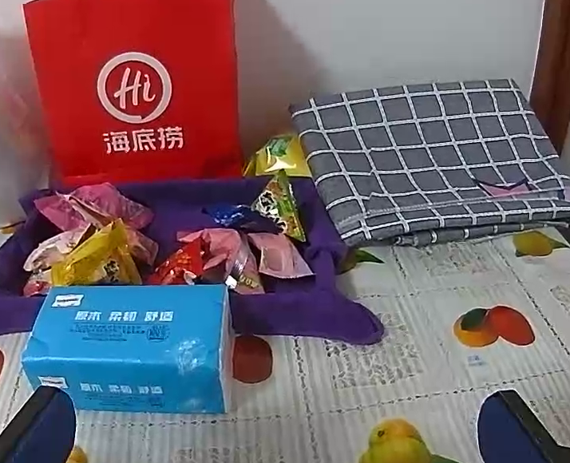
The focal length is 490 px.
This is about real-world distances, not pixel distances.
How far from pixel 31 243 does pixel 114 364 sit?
242mm

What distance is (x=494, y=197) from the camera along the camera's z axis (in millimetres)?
550

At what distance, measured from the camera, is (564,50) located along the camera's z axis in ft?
2.019

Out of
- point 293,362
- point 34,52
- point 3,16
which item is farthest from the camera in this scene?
point 3,16

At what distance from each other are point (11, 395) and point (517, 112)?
27.59 inches

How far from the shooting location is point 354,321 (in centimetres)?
40.9

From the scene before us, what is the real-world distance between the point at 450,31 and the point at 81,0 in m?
0.482

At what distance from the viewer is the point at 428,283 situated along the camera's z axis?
0.476m

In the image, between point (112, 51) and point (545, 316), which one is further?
point (112, 51)

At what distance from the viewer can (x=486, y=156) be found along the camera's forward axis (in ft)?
1.980

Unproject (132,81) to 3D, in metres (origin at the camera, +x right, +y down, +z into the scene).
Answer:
(-0.167, -0.166, 0.505)

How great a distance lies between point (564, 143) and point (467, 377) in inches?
19.60

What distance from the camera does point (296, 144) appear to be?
2.010ft

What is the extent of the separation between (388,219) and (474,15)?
0.351 m

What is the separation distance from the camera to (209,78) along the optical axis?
51.7 cm

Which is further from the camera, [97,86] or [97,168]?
[97,168]

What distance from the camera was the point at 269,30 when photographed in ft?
1.982

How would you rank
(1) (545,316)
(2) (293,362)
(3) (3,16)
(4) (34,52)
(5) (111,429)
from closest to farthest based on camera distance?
(5) (111,429), (2) (293,362), (1) (545,316), (4) (34,52), (3) (3,16)

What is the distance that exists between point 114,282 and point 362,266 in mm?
245

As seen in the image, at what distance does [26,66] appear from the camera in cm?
57.4

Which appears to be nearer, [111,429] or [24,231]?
[111,429]

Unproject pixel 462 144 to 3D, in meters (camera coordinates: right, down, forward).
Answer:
(0.233, -0.116, 0.612)

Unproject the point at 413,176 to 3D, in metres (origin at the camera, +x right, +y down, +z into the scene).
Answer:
(0.153, -0.067, 0.574)
